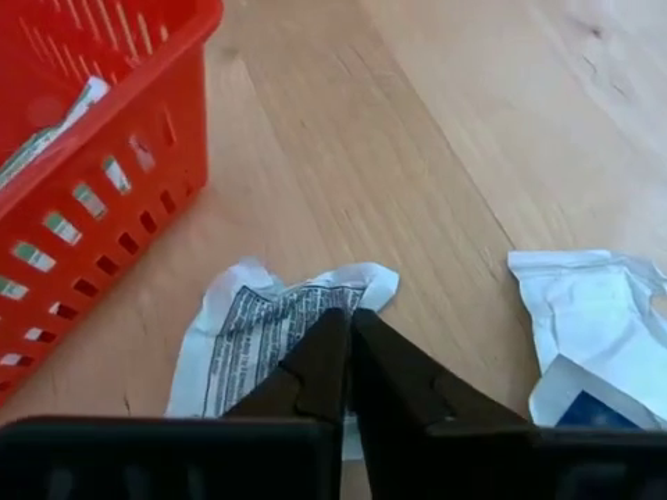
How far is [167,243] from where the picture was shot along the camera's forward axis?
0.123m

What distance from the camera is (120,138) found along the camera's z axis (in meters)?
0.077

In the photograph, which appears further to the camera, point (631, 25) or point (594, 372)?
point (631, 25)

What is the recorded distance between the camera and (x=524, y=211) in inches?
5.24

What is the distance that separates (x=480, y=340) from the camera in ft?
0.379

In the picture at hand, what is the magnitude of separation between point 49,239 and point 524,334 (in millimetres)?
110

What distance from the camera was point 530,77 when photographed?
15.4 cm

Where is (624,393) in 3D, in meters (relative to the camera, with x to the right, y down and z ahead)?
(0.063, 0.031, 0.101)

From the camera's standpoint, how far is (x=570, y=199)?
0.135 metres

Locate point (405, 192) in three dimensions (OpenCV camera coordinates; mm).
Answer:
(21, -17, 135)

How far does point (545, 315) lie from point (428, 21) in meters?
0.111

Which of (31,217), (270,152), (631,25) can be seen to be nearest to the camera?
(31,217)

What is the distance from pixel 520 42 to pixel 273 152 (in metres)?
0.095

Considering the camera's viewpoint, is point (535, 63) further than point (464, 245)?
Yes

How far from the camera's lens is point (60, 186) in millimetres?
71

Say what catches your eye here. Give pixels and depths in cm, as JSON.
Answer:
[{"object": "printed packet", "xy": [268, 327], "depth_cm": 11.2}]

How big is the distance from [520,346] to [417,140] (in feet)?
0.221

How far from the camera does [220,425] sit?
35mm
